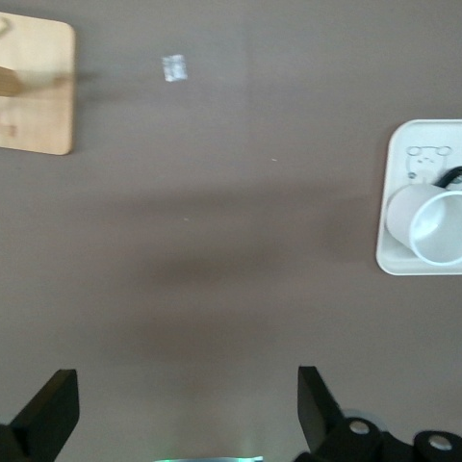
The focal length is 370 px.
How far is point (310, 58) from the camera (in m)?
0.468
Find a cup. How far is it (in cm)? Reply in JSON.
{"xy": [438, 221], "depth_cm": 53.4}
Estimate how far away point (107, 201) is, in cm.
51.9
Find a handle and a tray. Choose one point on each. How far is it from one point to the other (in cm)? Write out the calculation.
Handle: pixel (453, 173), depth ≈ 49.0 cm
Tray: pixel (425, 148), depth ≈ 50.1 cm
Gap across the image ≈ 4.7 cm
Depth gap = 50.1 - 49.0 = 1.1 cm
Distance = √(gap across the image² + depth gap²) = √(4.7² + 1.1²) = 4.8 cm
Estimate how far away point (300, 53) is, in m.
0.466
